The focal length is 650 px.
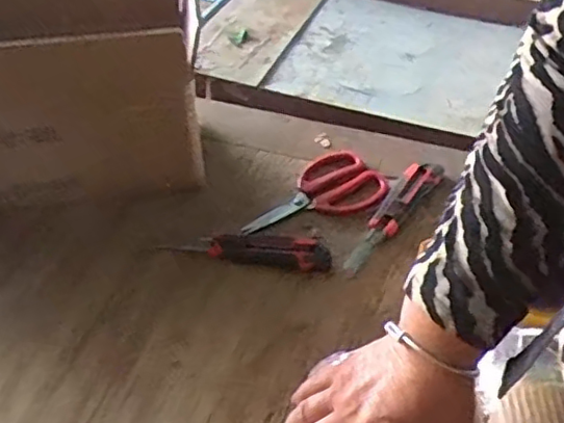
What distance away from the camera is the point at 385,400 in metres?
0.427

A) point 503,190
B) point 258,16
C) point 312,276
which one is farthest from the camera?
point 258,16

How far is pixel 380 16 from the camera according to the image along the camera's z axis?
1579 mm

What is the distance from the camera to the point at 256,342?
651 mm

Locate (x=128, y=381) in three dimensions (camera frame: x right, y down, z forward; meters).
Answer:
(-0.145, 0.161, 0.615)

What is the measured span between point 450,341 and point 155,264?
396mm

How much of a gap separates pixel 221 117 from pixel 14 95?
33.8 centimetres

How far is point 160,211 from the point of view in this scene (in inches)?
31.44

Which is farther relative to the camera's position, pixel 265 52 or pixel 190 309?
pixel 265 52

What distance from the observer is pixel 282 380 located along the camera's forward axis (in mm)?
624

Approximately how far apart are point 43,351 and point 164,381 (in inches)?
5.22

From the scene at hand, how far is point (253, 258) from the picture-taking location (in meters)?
0.724

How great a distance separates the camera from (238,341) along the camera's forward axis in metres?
0.652

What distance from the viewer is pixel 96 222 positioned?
30.41 inches

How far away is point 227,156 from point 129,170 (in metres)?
0.153

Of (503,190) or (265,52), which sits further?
(265,52)

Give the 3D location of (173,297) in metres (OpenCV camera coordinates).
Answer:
(-0.115, 0.091, 0.688)

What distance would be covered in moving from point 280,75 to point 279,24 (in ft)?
0.678

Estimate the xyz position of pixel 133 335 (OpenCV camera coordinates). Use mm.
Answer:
(-150, 125, 658)

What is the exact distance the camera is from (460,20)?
1.589m

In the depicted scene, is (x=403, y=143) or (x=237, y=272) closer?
(x=237, y=272)

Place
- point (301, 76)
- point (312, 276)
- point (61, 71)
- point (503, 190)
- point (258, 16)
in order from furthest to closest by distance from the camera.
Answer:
point (258, 16)
point (301, 76)
point (312, 276)
point (61, 71)
point (503, 190)

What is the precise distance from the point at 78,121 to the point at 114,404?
290 mm
